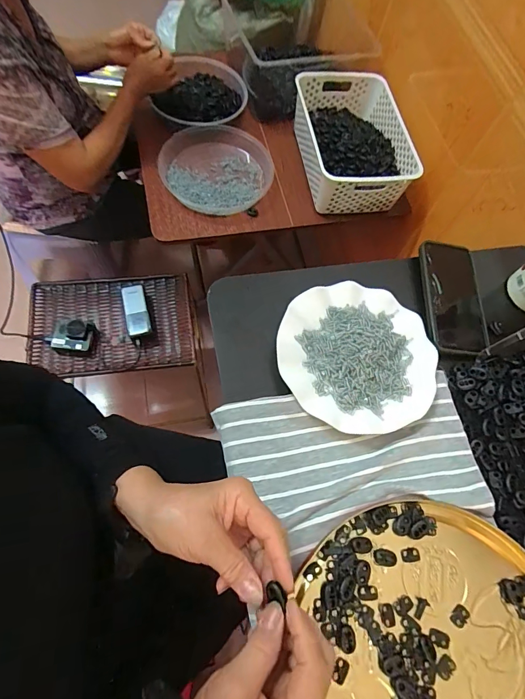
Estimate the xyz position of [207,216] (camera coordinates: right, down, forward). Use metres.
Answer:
(-0.114, -0.276, 0.784)

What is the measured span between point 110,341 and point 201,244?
43.5cm

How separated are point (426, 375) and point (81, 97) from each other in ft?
3.029

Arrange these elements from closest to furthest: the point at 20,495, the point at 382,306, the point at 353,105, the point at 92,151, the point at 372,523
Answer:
1. the point at 20,495
2. the point at 372,523
3. the point at 382,306
4. the point at 92,151
5. the point at 353,105

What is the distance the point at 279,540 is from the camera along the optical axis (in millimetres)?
289

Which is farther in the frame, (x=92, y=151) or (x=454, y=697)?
(x=92, y=151)

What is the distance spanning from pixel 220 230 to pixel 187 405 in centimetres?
60.1

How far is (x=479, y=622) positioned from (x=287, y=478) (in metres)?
0.222

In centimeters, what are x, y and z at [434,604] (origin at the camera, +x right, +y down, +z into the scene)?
(16.4, 24.4, 36.2)

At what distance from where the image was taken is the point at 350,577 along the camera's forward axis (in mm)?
355

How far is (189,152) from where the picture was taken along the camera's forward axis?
0.833m

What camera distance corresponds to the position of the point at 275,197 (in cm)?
80.5

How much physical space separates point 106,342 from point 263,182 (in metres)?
0.513

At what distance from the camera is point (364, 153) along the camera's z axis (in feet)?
2.624

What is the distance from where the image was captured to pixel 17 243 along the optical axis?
39.95 inches

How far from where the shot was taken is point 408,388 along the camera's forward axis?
433 millimetres

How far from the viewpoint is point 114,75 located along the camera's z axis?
1.410 meters

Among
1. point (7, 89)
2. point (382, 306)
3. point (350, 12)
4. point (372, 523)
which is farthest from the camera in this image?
point (350, 12)

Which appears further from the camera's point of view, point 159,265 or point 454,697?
point 159,265

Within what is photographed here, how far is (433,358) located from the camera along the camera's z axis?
17.71 inches

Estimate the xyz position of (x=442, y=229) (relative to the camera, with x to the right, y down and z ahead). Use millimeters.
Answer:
(353, -235, 743)

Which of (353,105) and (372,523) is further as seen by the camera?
(353,105)

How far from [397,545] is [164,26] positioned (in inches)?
75.94
